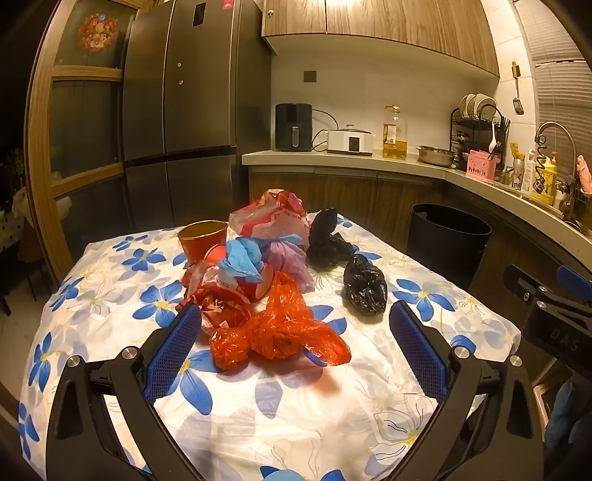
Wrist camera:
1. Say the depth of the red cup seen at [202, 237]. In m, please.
0.309 m or so.
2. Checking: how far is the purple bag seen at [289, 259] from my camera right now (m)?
It's roughly 0.301 m from the lens.
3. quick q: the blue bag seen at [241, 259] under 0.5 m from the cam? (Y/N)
Y
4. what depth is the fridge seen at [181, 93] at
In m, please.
About 0.788 m from the camera.
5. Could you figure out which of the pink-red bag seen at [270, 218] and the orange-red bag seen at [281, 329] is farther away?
The pink-red bag is further away.
